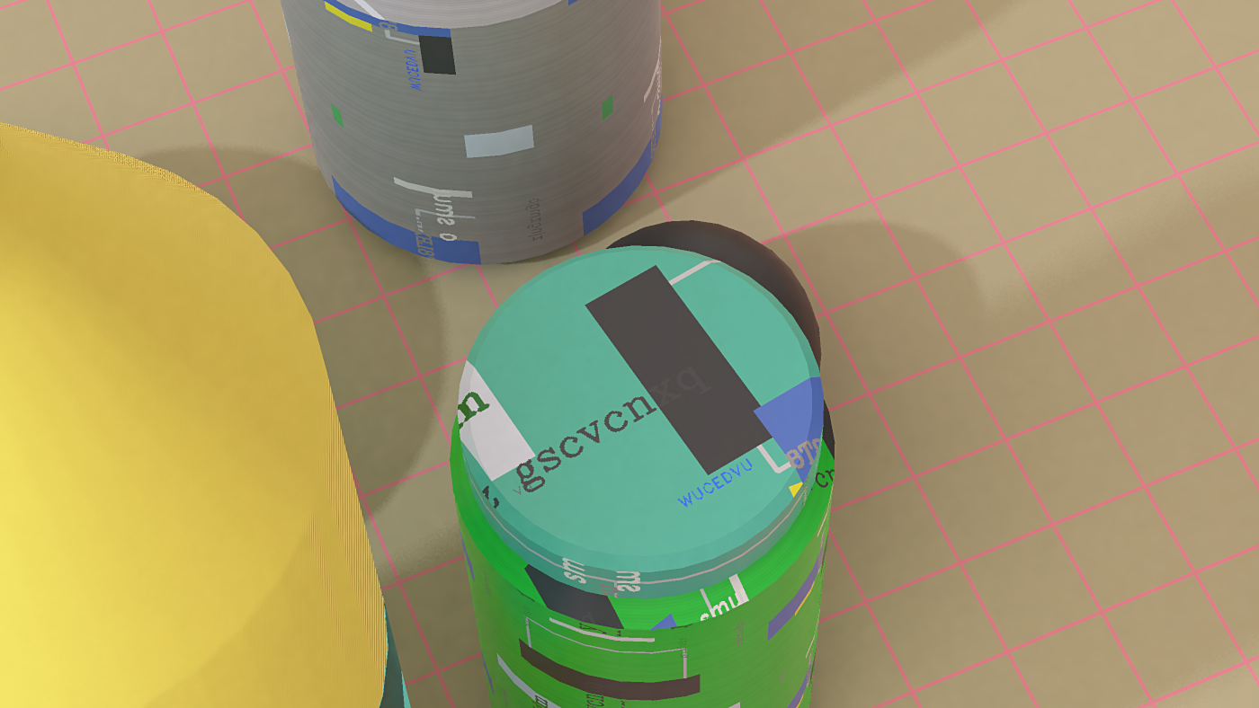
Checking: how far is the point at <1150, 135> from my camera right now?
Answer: Roughly 65.0 centimeters
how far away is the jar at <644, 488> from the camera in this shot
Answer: Roughly 46.1 centimeters
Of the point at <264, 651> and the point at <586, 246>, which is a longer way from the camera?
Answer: The point at <586, 246>
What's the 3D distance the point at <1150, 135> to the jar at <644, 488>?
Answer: Roughly 23.5 centimeters
